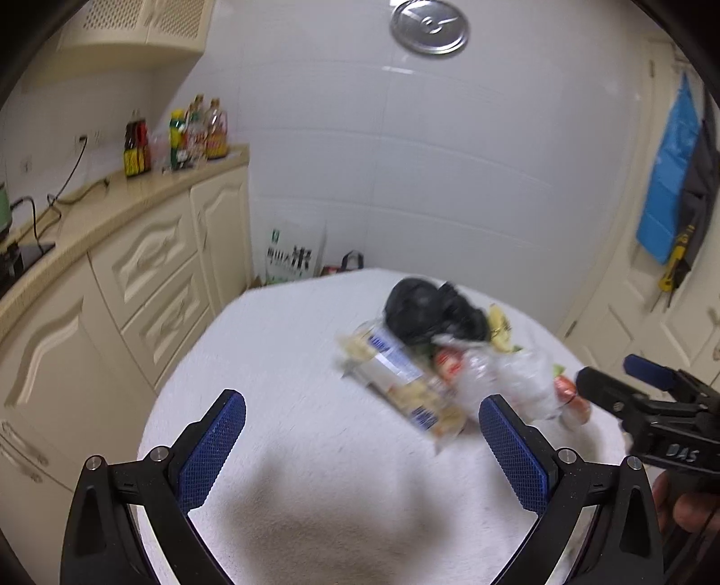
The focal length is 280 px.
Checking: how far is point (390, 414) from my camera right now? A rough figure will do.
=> About 26 centimetres from the camera.
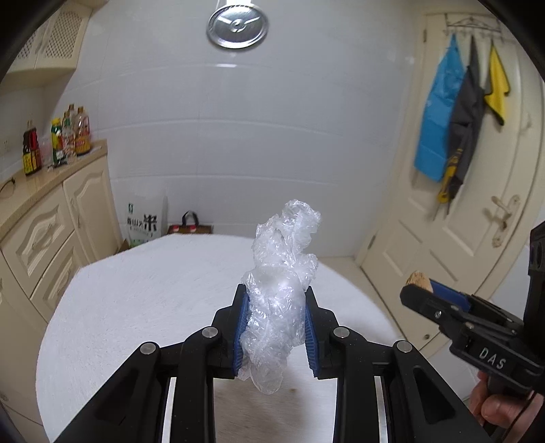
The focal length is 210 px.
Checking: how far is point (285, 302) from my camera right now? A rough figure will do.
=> About 10 centimetres from the camera.
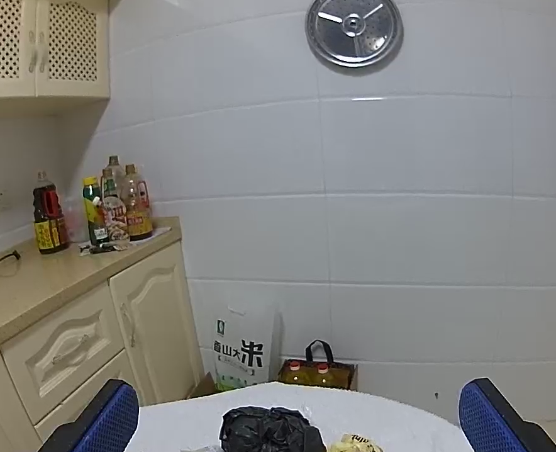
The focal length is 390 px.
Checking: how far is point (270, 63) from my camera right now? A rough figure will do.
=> About 116 centimetres from the camera.
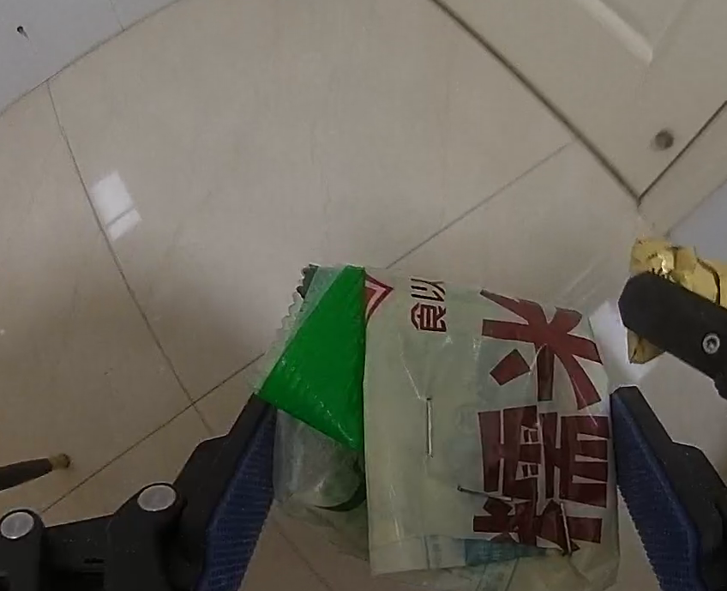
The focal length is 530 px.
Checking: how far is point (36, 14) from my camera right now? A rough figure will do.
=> About 65 centimetres from the camera.
